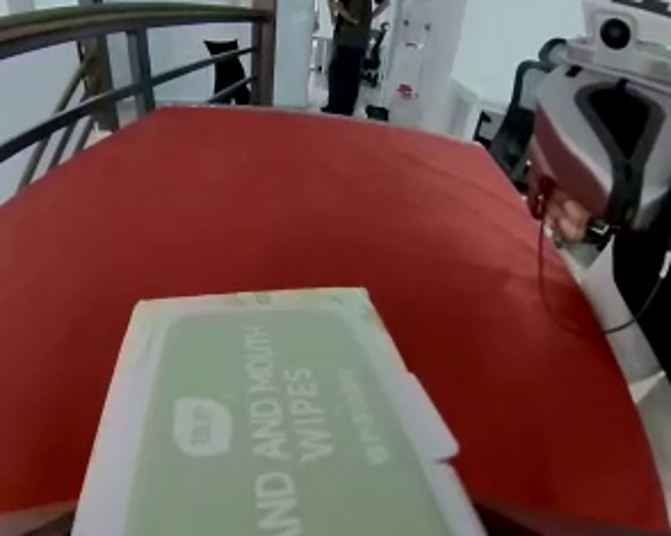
(1) Could you estimate how far the spot at (523,261) is from the camera?
[a] 420 millimeters
[b] 300 millimeters
Solution: a
(2) Checking: how far is the spot at (110,188) from my camera right now?
[a] 47 millimeters
[b] 97 millimeters
[c] 202 millimeters
[d] 422 millimeters
Solution: d
(3) Guess how far the spot at (135,85) is from the lens.
[a] 849 millimeters
[b] 601 millimeters
[c] 426 millimeters
Solution: a
(4) depth of the spot at (414,188)
[a] 518 millimeters
[b] 352 millimeters
Solution: a
(5) Tell me how far it is between the spot at (42,445) and the spot at (28,226).
[a] 320 millimeters
[b] 628 millimeters
Solution: a
(6) What is the distance between the camera and the spot at (94,90)?
[a] 13263 millimeters
[b] 2261 millimeters
[c] 7355 millimeters
[d] 4078 millimeters
Solution: b
